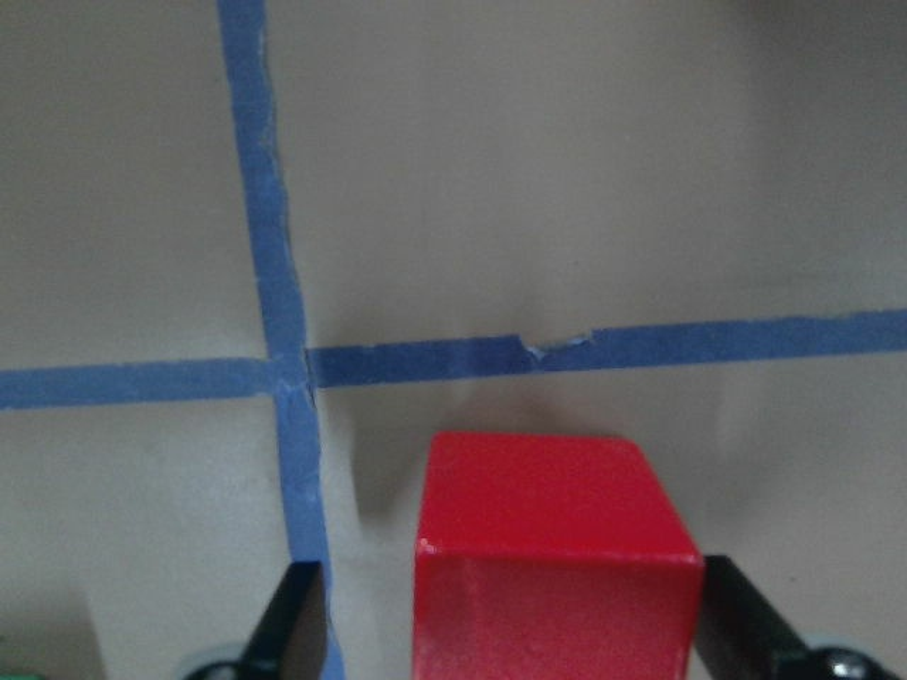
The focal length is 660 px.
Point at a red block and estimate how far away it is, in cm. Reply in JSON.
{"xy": [559, 563], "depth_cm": 11.0}
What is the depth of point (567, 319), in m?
0.150
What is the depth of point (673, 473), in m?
0.160
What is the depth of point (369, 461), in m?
0.160
